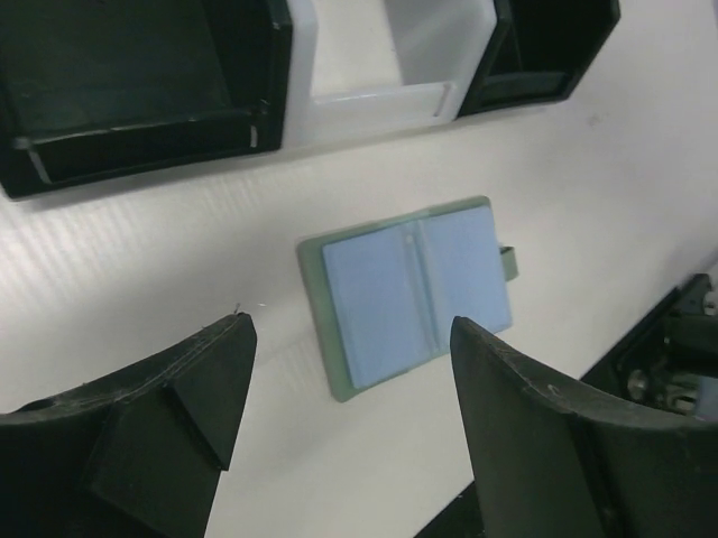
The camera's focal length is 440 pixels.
Measured from the camera, the point at x=275, y=302 is 10.1 inches away.
The z-distance from the camera to the point at x=140, y=469 is 3.0 inches.
In this photo, of the point at x=37, y=127 and the point at x=157, y=428, the one closer to the camera is the point at x=157, y=428.
A straight line from the point at x=223, y=302 to the point at x=140, y=469 would be 6.8 inches long.
The range from the camera to the point at x=83, y=133 is 7.0 inches.
From the viewpoint of this photo, the point at x=223, y=302 is 9.6 inches away.
The actual distance between the point at x=37, y=127 and the point at x=275, y=302 is close to 5.6 inches.
The distance from the point at x=157, y=428 to the point at x=83, y=133 is 5.8 inches.
